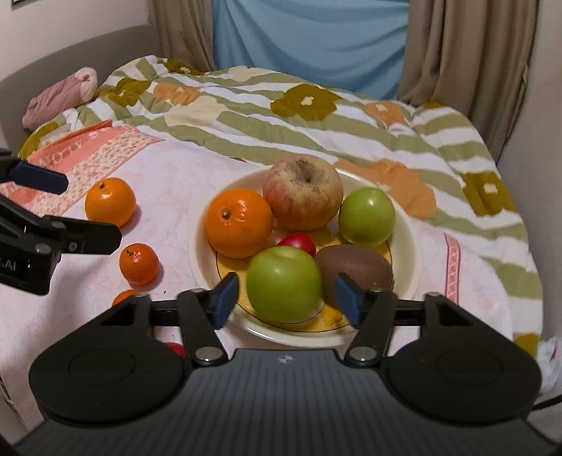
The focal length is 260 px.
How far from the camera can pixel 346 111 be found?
787mm

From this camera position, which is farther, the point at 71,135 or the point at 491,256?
the point at 491,256

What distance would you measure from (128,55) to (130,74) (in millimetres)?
244

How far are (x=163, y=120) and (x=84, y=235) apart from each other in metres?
0.902

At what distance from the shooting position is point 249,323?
0.156 metres

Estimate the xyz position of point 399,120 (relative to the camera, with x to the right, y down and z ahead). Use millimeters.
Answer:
(463, -386, 934)

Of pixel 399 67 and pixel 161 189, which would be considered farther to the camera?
pixel 399 67

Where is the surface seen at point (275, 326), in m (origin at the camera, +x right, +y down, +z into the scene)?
(-0.006, 0.079, 0.176)

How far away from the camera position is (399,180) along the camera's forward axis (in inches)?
24.47

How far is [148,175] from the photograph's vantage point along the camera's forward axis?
32.0 centimetres

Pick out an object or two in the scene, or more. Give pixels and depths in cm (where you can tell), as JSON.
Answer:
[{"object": "plate", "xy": [403, 224], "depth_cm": 22.9}, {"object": "big green apple", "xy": [283, 287], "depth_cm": 15.5}, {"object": "kiwi", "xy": [355, 264], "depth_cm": 18.5}, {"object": "cherry tomato", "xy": [297, 242]}]

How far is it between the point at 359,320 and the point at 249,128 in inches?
30.45

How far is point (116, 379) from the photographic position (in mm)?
40

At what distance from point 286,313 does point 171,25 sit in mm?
1775

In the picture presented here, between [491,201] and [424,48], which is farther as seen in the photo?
[424,48]

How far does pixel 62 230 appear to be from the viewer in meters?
0.087

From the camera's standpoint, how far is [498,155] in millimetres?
968

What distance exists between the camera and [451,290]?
210mm
